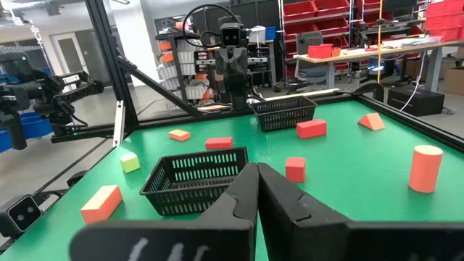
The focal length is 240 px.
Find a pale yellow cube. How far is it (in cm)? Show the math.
Pixel: (129, 159)
Edges: (126, 153), (133, 170)
Span in pixels = √((133 − 126)² + (170 − 153)²) = 18 px
Real span ≈ 3.8 cm
Depth = focal length × real span / span in pixels = 240 × 3.8 / 18 = 50.7 cm
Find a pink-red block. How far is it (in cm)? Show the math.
Pixel: (312, 129)
Edges: (297, 131), (326, 125)
Span in pixels = √((326 − 297)² + (131 − 125)²) = 30 px
Real span ≈ 6.7 cm
Depth = focal length × real span / span in pixels = 240 × 6.7 / 30 = 53.6 cm
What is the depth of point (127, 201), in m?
0.398
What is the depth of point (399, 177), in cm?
35.9
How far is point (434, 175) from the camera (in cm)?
30.7
